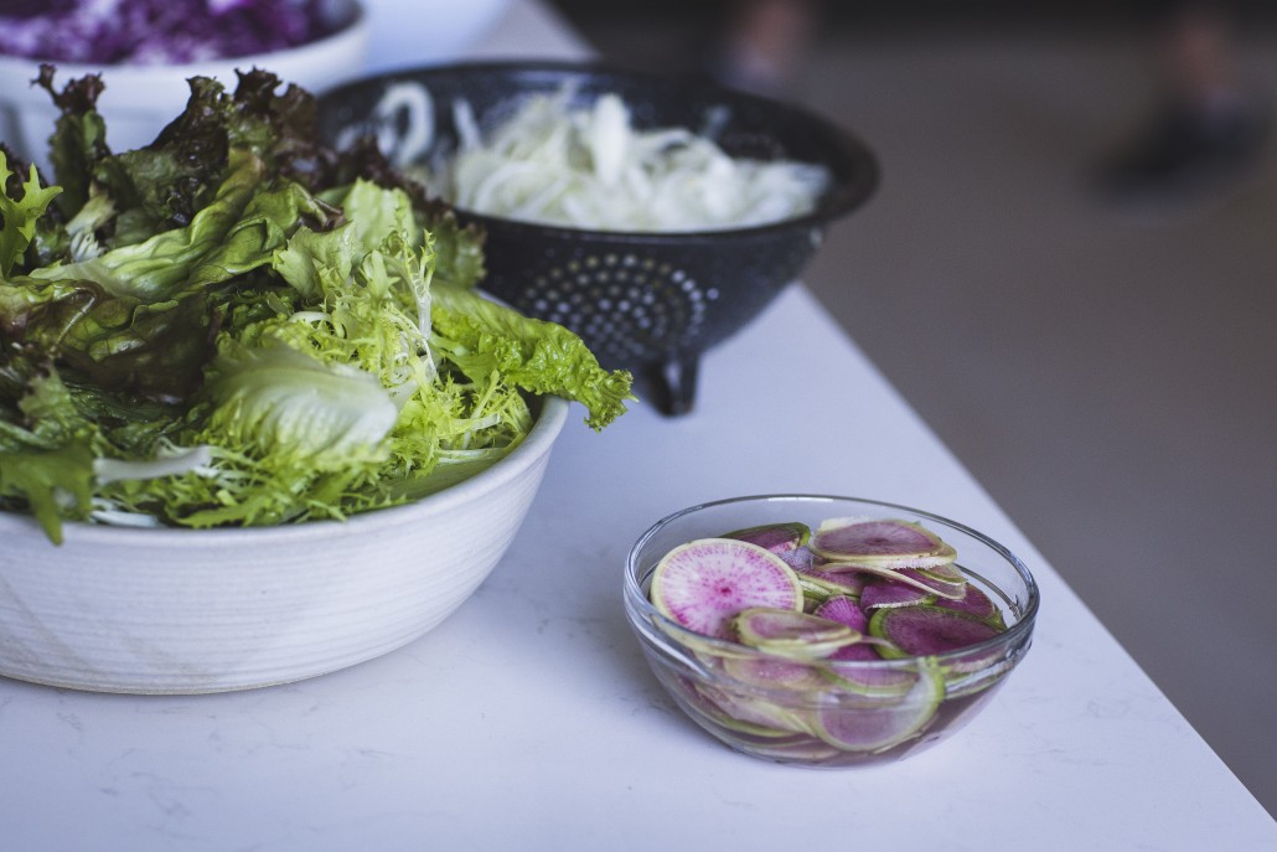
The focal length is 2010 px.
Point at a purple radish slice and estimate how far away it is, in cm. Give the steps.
Position in the image: (720, 584)
Endpoints: (650, 590), (797, 579)
Span in the image = √((797 - 650)² + (590 - 579)²) = 147 px
Physical span ≈ 5.1 cm
Distance = focal length × physical span / span in the image = 2010 × 5.1 / 147 = 69.7 cm
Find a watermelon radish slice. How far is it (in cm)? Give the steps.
Position in the image: (880, 542)
Endpoints: (811, 537), (955, 552)
Span in the image = √((955 - 811)² + (552 - 537)²) = 145 px
Physical span ≈ 5.2 cm
Distance = focal length × physical span / span in the image = 2010 × 5.2 / 145 = 72.1 cm
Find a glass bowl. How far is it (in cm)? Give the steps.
Position in the image: (827, 686)
Endpoints: (636, 633), (1019, 659)
Span in the image = √((1019 - 636)² + (659 - 633)²) = 384 px
Physical span ≈ 12.8 cm
Distance = focal length × physical span / span in the image = 2010 × 12.8 / 384 = 67.0 cm
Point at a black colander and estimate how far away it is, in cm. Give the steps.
Position in the image: (623, 269)
Endpoints: (320, 104), (799, 269)
Span in the image = √((799 - 320)² + (269 - 104)²) = 507 px
Physical span ≈ 22.8 cm
Distance = focal length × physical span / span in the image = 2010 × 22.8 / 507 = 90.4 cm
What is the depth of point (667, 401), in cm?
93.3
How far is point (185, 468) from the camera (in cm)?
65.1
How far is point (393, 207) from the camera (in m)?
0.80
